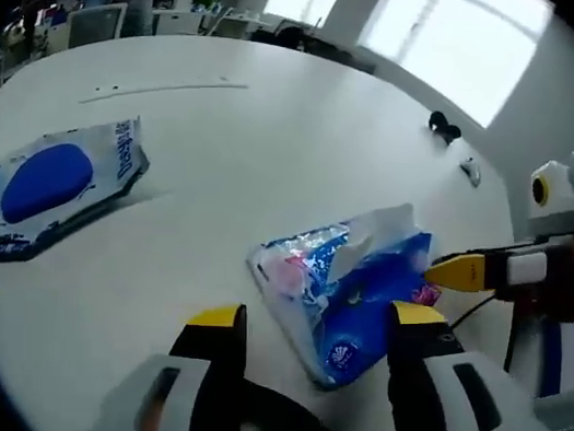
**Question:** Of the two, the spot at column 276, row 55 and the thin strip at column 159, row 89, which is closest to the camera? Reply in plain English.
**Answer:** When the spot at column 276, row 55 and the thin strip at column 159, row 89 are compared by distance to the camera, the closer is the thin strip at column 159, row 89.

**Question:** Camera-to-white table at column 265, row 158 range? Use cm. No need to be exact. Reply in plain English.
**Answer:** The image puts the white table at column 265, row 158 at a depth of 24 cm.

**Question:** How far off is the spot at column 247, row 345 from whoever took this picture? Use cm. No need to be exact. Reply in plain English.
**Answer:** The distance from the camera to the spot at column 247, row 345 is 12 cm.

